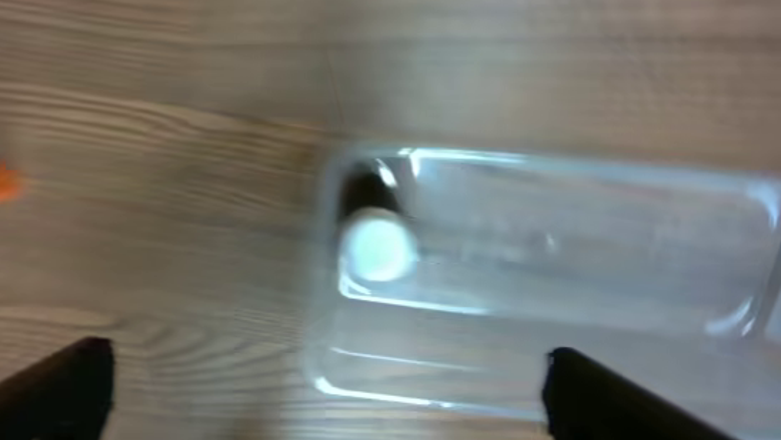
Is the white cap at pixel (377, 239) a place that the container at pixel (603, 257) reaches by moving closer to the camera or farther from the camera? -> closer
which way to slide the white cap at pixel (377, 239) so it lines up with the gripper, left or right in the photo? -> left
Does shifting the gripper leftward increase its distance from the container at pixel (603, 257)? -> yes
